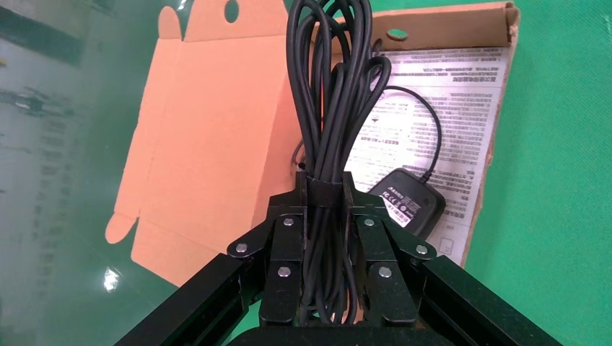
Point (33, 189) is more remote from the camera than the mouse located at (408, 205) by 44.7 centimetres.
Point (256, 41) is more remote from the camera than point (465, 264) by 8.7 centimetres.
Point (239, 192) is more remote from the camera than point (535, 61) by 9.1 centimetres.
Point (1, 210) is more remote from the camera than point (557, 319) by 52.1 centimetres.
The real-world distance between point (557, 319) and the mouse located at (408, 205) is approximately 11.4 centimetres.
